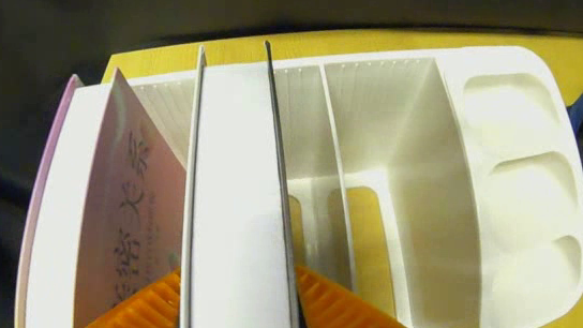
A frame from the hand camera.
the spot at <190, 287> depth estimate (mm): 108
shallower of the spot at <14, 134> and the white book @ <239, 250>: white book @ <239, 250>
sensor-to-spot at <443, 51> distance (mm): 221
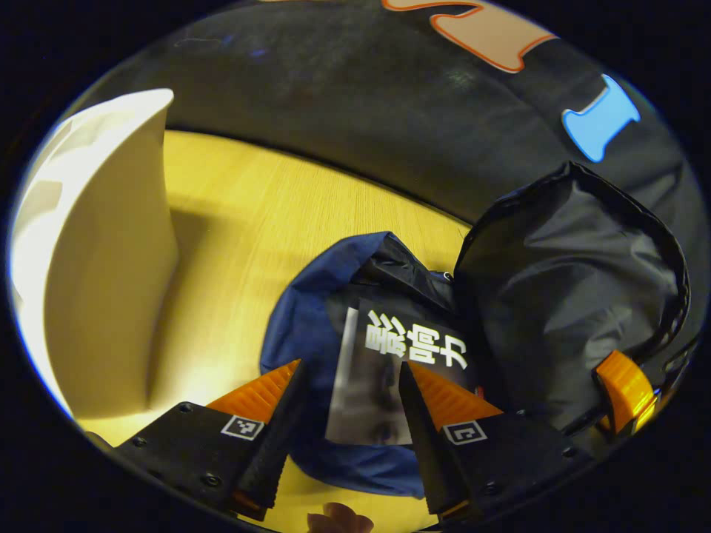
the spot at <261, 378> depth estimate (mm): 114
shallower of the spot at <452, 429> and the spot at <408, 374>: spot at <452, 429>
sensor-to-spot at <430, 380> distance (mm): 115
